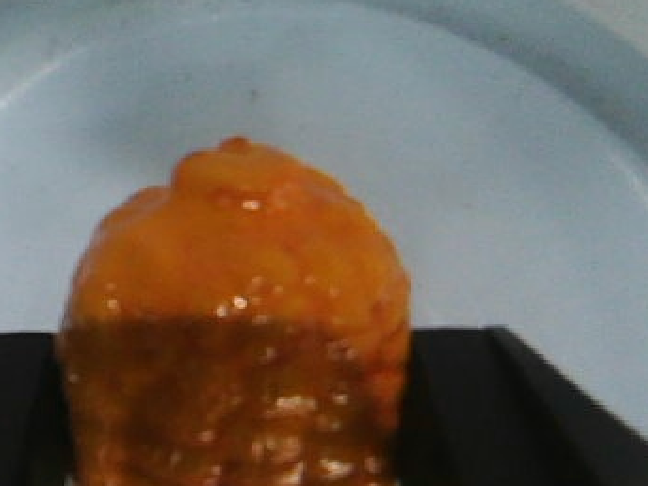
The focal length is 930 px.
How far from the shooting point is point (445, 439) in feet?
0.324

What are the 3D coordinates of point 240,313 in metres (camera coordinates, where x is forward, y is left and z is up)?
(0.102, 0.009, -0.008)

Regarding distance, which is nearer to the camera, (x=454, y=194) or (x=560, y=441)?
(x=560, y=441)

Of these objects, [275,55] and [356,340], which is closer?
[356,340]

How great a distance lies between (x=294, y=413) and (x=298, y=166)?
1.12 inches

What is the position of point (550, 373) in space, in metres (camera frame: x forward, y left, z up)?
(0.104, -0.024, -0.014)

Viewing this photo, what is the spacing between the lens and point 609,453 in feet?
0.295

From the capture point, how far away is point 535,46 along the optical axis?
15.7 centimetres

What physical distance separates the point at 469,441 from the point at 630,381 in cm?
8.4

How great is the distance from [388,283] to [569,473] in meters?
0.030

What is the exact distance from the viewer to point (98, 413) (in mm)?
106

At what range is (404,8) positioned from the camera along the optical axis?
15.5 cm

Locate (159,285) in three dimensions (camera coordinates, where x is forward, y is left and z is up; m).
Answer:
(0.103, 0.018, -0.005)

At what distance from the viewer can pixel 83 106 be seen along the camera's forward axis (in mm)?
160

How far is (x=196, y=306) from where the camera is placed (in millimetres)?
102

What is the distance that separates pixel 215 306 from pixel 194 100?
2.64 inches

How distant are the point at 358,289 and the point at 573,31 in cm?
7.3

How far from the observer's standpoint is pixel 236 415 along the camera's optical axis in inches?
4.11

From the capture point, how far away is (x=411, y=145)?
0.162 metres

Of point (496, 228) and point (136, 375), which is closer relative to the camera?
point (136, 375)

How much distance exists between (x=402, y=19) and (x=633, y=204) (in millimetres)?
50
